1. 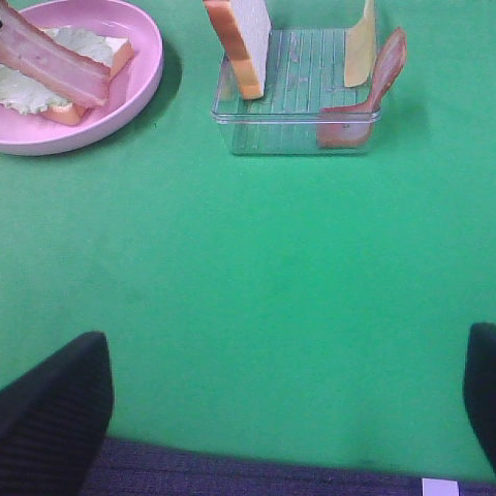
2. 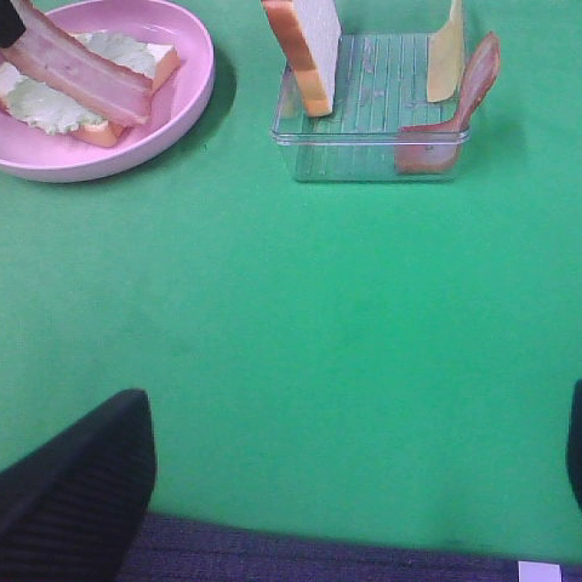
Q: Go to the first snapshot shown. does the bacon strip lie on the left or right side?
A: left
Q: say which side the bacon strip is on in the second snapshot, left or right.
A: left
